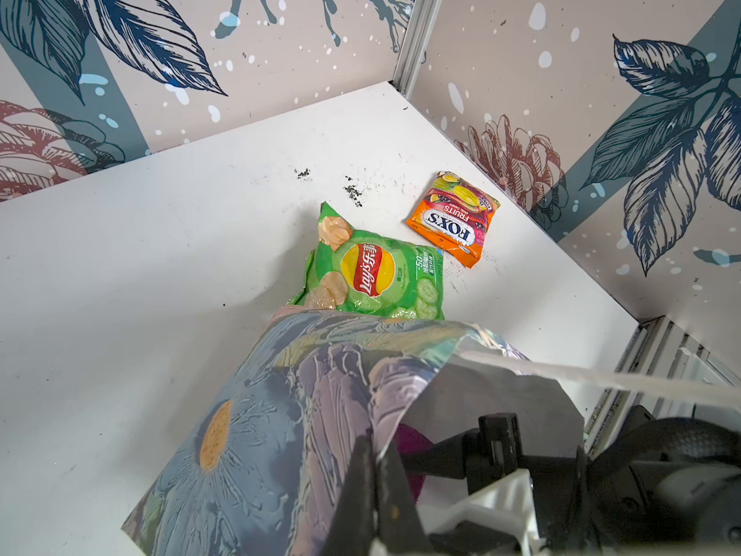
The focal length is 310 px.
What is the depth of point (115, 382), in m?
0.339
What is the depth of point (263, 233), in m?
0.468
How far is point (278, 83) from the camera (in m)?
0.575
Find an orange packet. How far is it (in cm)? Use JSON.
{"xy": [453, 215], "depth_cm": 54.0}
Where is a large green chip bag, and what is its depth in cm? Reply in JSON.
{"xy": [369, 273], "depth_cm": 40.9}
